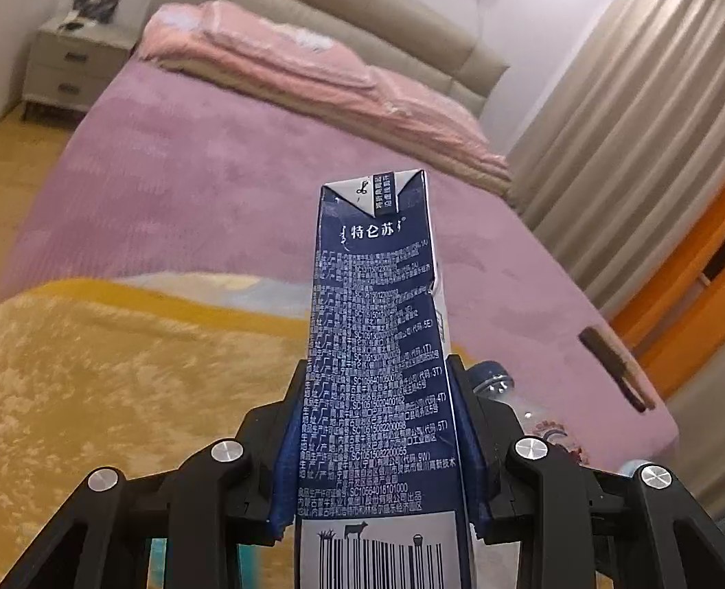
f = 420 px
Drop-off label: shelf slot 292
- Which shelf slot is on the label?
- The label gives shelf slot 292.
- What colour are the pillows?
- Pink
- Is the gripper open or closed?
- The gripper is closed around a carton.
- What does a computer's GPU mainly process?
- Graphics and images
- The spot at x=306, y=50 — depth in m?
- Approx. 1.34 m
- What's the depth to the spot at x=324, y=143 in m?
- Approx. 1.25 m
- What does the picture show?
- A black gripper holds a dark blue carton with white Chinese text in front of a bed with pink and yellow covers.
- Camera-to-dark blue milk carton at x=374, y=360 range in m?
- Approx. 0.11 m
